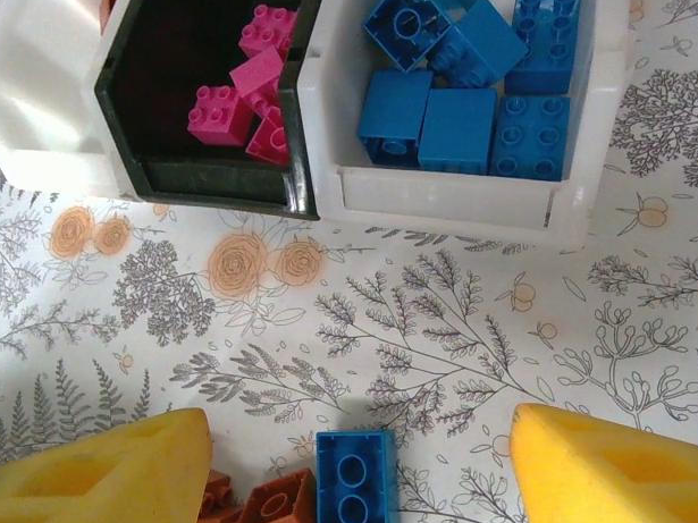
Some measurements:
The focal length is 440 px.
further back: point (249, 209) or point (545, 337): point (249, 209)
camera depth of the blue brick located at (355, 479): 19.1 centimeters
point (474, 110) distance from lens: 20.4 centimeters
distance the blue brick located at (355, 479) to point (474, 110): 17.4 centimeters
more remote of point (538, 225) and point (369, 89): point (369, 89)
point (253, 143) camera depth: 25.4 centimeters
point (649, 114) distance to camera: 21.2 centimeters
